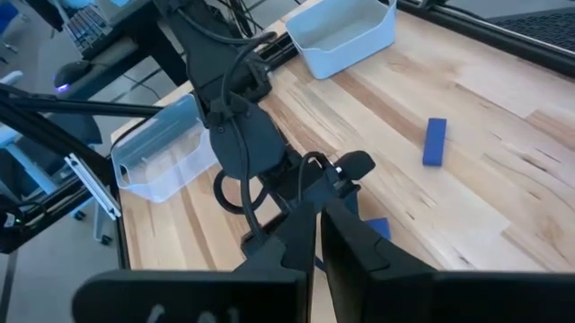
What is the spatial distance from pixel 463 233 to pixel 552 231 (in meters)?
0.09

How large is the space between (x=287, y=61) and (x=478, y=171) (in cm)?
46.0

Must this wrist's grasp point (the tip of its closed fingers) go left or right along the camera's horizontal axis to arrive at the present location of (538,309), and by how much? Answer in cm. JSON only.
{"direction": "right", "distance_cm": 1.9}

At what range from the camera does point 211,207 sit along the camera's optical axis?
51.1 cm

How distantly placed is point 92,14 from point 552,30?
4.927 feet

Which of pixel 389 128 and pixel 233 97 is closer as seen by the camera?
pixel 233 97

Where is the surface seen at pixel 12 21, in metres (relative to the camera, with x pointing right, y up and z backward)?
(-3.943, 2.002, -4.096)

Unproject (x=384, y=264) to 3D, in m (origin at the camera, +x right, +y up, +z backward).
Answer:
(0.020, -0.022, -0.063)

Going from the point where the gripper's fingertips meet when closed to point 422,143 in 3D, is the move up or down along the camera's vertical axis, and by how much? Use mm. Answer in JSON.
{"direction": "up", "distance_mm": 49}

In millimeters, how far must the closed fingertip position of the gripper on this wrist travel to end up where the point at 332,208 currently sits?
10

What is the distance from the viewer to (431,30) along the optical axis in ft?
1.85

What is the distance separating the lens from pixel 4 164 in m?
1.29

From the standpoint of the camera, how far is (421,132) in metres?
0.45

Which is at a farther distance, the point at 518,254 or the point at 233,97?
the point at 518,254

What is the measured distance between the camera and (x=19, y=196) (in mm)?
1381

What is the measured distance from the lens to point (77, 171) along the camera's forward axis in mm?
570

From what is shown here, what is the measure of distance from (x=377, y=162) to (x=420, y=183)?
69 mm

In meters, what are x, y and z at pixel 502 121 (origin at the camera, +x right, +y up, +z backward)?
(0.302, 0.059, -0.411)

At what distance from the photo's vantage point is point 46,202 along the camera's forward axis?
0.65 meters

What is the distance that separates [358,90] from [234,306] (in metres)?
0.55

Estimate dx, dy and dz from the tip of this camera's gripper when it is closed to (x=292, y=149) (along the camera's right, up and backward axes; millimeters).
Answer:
(-8, 35, -233)

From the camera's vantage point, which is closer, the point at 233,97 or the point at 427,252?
the point at 233,97

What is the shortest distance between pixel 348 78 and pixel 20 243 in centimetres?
78.7

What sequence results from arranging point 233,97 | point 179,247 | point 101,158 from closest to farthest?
point 233,97 < point 179,247 < point 101,158

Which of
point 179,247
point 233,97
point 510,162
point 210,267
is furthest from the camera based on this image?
point 179,247

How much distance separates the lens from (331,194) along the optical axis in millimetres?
296

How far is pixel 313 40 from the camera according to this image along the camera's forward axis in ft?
2.08
